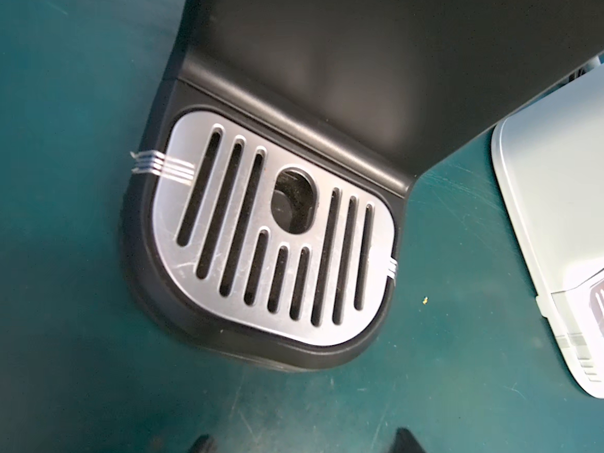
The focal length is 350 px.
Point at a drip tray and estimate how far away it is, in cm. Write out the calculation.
Pixel: (273, 238)
Opposite edges: (157, 183), (382, 300)
Span in the image = sqrt((382 - 157)^2 + (300 - 183)^2) = 254 px
Actual span ≈ 9.9 cm
Distance = focal length * actual span / span in the image = 350 * 9.9 / 254 = 13.6 cm
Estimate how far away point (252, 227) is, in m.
0.132
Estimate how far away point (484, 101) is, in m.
0.127
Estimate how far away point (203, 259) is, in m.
0.123
